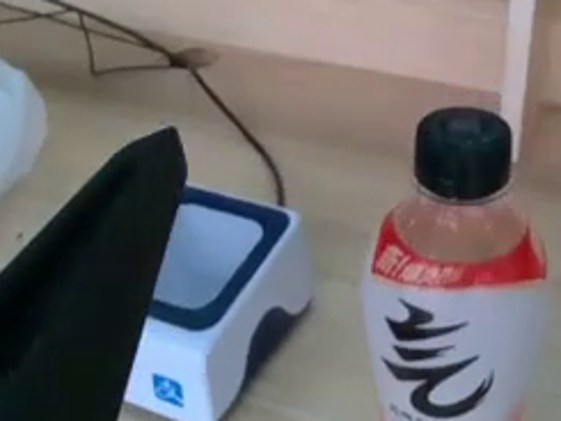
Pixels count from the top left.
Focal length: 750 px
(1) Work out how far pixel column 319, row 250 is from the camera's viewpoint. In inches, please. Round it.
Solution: 20 inches
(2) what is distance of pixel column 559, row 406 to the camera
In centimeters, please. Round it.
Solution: 39 centimeters
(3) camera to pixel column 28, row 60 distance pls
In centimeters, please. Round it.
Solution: 80 centimeters
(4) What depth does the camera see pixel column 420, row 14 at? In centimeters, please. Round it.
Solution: 66 centimeters
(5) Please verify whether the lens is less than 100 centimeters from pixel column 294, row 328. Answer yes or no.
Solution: yes
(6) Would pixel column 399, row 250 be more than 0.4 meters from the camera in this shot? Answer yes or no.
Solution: no
